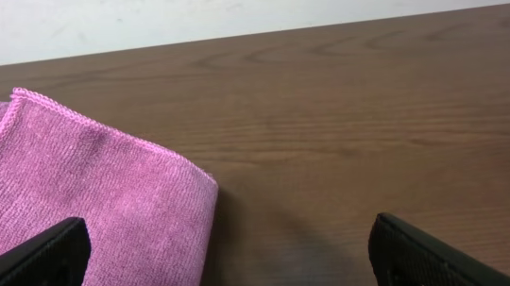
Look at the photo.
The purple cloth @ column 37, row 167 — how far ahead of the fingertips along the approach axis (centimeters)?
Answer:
7.1 centimeters
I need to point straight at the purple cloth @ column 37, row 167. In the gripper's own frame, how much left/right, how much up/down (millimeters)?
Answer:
104 millimeters to the left, 26 millimeters down
